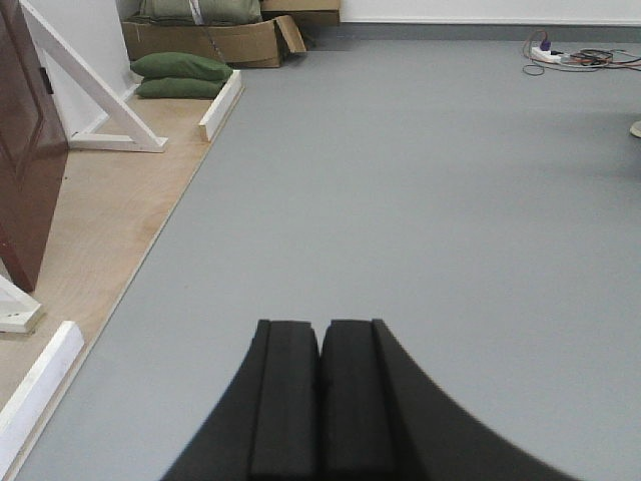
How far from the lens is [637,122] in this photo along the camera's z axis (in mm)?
2216

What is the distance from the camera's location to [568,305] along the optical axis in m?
1.354

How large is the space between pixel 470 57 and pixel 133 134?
6.566ft

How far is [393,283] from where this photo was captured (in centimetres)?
143.2

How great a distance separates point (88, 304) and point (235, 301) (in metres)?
0.397

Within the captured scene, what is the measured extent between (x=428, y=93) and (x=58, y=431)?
2.157 m

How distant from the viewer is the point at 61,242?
158.4 cm

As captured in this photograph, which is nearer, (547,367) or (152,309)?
(547,367)

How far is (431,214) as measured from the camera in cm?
170.7

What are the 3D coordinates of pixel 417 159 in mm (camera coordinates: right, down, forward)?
(393, -260, 2007)

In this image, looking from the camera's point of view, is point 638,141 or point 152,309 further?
point 638,141

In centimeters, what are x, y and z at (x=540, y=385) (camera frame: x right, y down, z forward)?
(50.9, 37.3, 115.4)

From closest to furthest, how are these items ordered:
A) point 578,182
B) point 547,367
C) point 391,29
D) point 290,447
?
point 290,447
point 547,367
point 578,182
point 391,29

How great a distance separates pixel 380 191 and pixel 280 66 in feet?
4.611

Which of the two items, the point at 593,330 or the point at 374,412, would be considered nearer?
the point at 374,412

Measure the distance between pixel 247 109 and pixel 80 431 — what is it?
5.506ft

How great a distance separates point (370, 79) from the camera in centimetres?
270.4

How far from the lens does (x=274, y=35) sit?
2.787 m

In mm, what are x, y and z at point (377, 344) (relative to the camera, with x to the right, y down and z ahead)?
(15, 31, 127)

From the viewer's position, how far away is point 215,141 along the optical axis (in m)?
2.147

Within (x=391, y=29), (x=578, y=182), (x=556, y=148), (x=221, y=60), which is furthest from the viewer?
(x=391, y=29)

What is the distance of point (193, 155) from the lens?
2038 millimetres

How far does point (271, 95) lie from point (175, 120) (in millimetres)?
519
